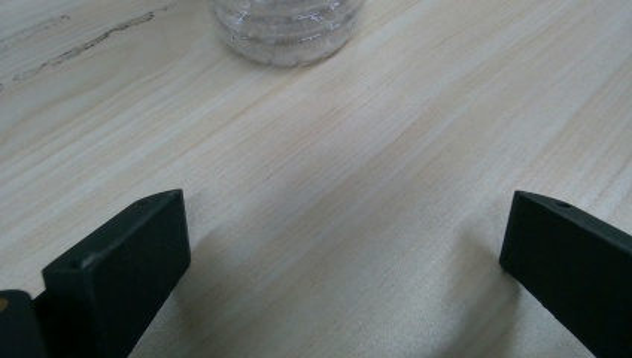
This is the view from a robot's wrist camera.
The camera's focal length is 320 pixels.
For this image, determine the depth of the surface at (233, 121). approximately 12.2cm
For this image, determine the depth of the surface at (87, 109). approximately 12.5cm
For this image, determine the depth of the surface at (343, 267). approximately 9.8cm
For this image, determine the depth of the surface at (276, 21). approximately 11.1cm
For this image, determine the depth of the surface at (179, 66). approximately 13.5cm
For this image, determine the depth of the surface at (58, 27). approximately 14.6cm
